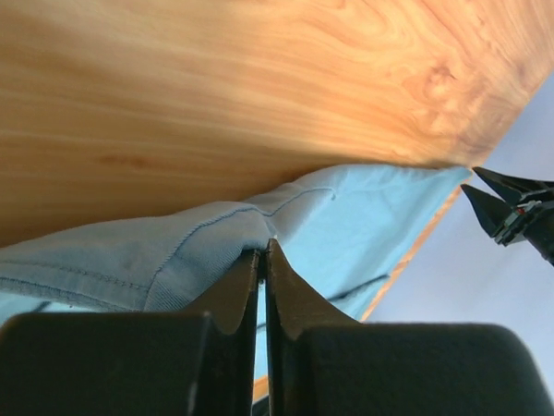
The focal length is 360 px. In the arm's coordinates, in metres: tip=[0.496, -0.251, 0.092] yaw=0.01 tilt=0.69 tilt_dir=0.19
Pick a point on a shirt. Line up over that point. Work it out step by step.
Shirt: at (175, 254)
Going straight down, the gripper lands at: (236, 221)
Error right in the picture ≈ -0.030 m
Error up in the picture ≈ 0.002 m
Picture right, in the arm's axes = (cos(yaw), sin(yaw)) = (cos(0.01), sin(0.01)) = (1.000, 0.010)
Picture up, in the arm's axes = (-sin(yaw), cos(yaw)) = (-0.010, 1.000)
Move = error right × picture right + error up × picture up = -0.030 × (1.000, 0.010) + 0.002 × (-0.010, 1.000) = (-0.030, 0.002) m
Target = tip + move = (0.496, -0.251) + (-0.030, 0.002) = (0.466, -0.249) m
Length of the move = √((-0.030)² + 0.002²) = 0.030 m
Lined up already (within 0.02 m)? 0.030 ≥ 0.02, so no
